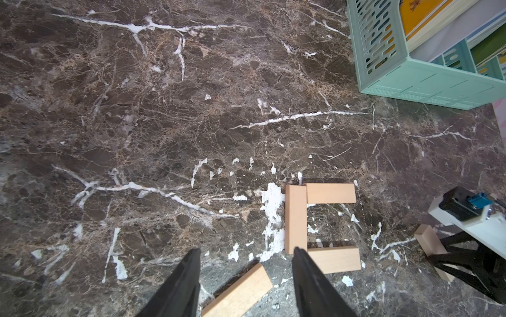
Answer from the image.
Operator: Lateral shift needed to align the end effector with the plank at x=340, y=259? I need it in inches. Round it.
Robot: right: 5in
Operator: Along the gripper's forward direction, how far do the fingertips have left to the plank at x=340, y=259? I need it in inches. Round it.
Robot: approx. 4in
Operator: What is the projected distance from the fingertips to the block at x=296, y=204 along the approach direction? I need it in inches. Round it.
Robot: approx. 6in
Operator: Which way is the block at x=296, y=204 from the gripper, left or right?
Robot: right
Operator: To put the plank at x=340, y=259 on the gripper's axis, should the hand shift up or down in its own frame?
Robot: down
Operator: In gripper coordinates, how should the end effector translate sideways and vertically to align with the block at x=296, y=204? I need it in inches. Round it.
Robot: right: 3in; down: 3in
